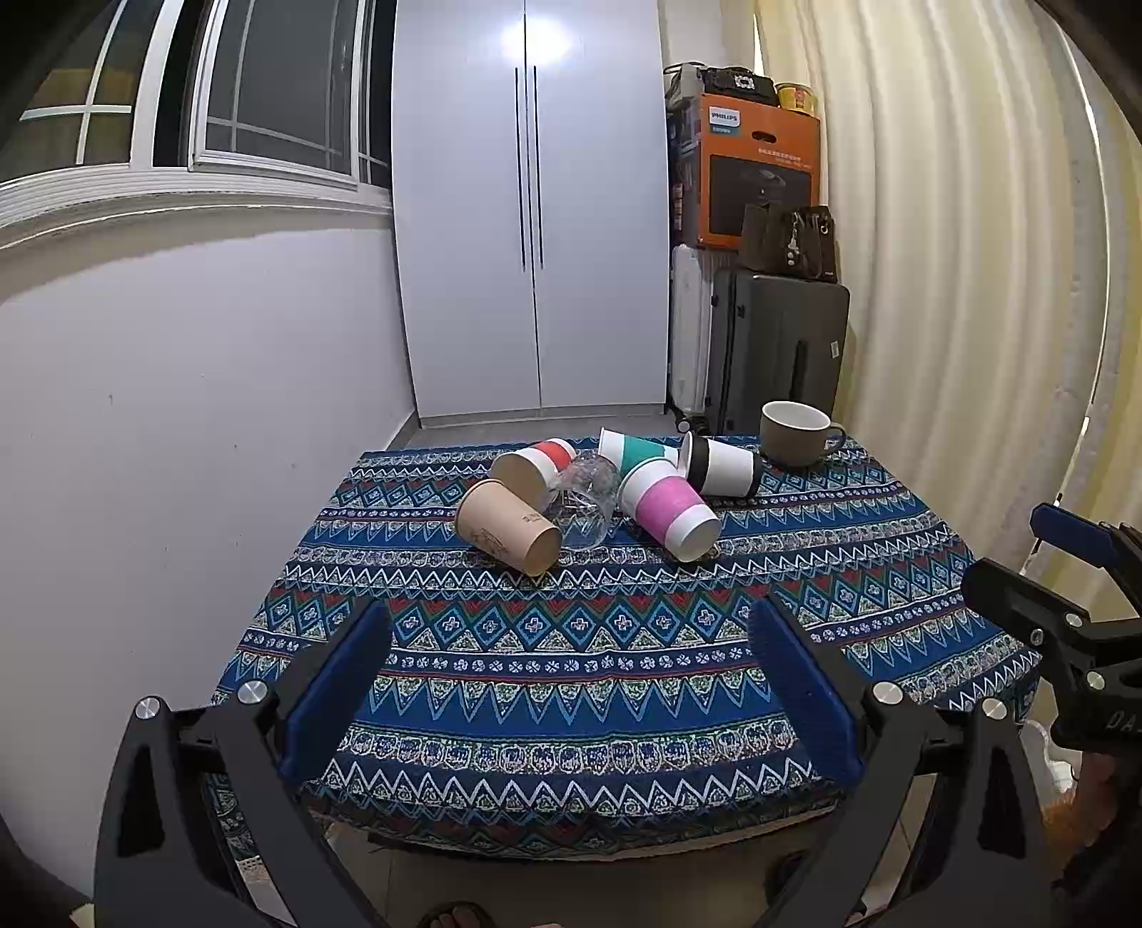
Which is nearer in depth, the brown cup near (493, 520) or the mug near (794, 436)? Answer in a sentence. That's the brown cup.
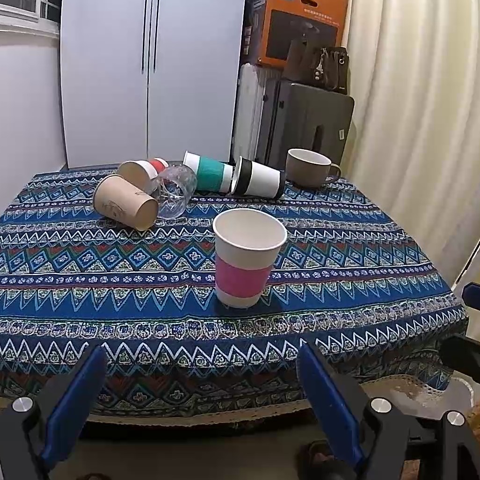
Which is nearer in depth, the red-banded cup near (250, 238) or the brown paper cup near (117, 200)? Answer in a sentence. That's the red-banded cup.
